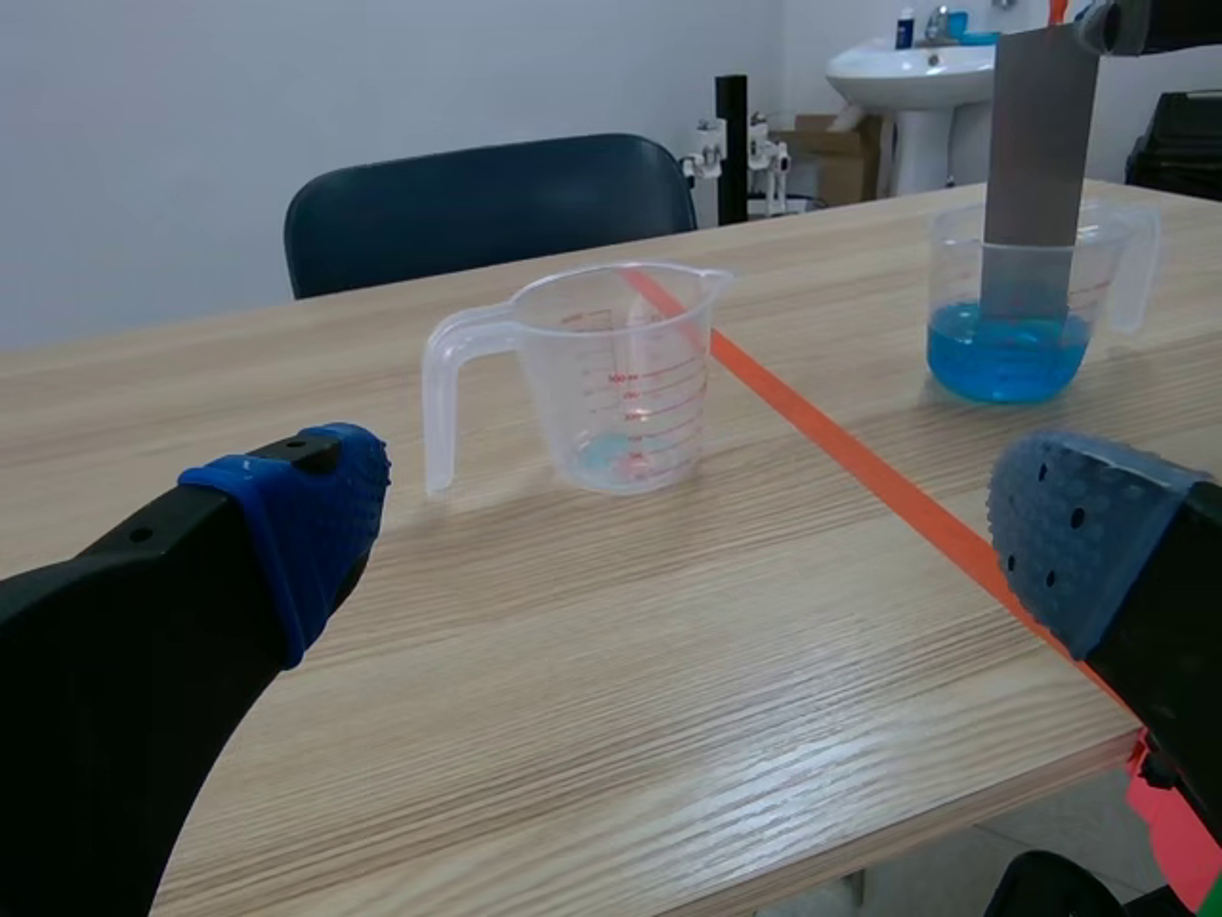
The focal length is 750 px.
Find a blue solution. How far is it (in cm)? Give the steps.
Pixel: (1012, 362)
Endpoints: (999, 401), (1011, 318)
Span in pixels = √((1011 - 999)² + (401 - 318)²) = 84 px
True span ≈ 4.3 cm
Distance from the camera = focal length · true span / span in pixels = 750 · 4.3 / 84 = 38.4 cm
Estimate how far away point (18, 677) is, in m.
0.06
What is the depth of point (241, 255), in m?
1.76
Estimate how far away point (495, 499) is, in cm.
35.3
